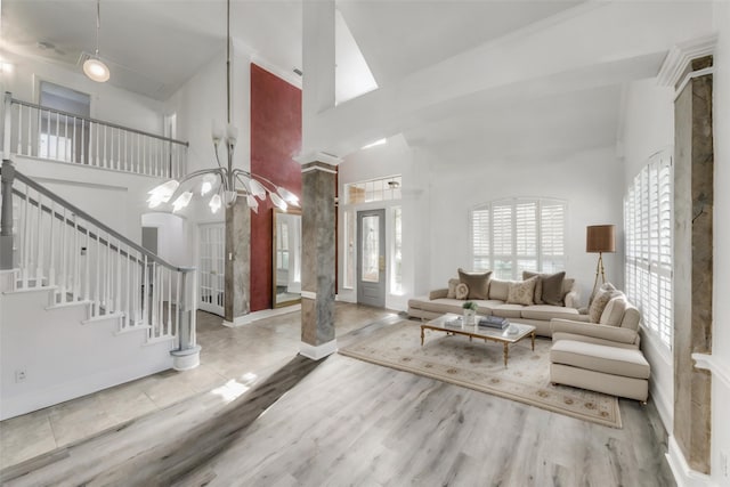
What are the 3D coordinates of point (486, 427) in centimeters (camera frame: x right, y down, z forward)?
(97, 147, 245)

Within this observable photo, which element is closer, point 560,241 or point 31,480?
point 31,480

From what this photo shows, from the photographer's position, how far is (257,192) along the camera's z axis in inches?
104

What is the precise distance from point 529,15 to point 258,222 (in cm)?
508

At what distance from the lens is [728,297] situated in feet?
5.09

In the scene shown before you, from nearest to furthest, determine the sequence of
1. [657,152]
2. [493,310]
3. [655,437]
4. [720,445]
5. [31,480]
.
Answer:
[720,445]
[31,480]
[655,437]
[657,152]
[493,310]

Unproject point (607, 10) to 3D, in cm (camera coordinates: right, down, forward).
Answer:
(162, -156, 206)

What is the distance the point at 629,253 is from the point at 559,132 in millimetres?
2149

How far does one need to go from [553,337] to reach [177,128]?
8278 millimetres

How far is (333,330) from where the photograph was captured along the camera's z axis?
4.11 metres

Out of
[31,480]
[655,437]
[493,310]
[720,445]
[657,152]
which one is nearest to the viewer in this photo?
[720,445]

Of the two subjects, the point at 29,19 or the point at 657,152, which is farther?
the point at 29,19

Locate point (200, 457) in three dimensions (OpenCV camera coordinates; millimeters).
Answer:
(-1135, 1477, 2117)

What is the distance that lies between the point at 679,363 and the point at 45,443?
4376mm

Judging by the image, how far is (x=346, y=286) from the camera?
762 centimetres

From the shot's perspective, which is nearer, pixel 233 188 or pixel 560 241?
pixel 233 188

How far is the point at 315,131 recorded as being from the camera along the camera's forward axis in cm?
391

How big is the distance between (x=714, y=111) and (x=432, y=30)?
3.30 metres

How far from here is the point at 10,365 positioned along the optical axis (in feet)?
8.59

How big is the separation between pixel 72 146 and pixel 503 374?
9222mm

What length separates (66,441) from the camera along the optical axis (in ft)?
7.54

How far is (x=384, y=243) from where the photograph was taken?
6.86 meters

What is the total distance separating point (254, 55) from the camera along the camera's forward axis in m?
5.80
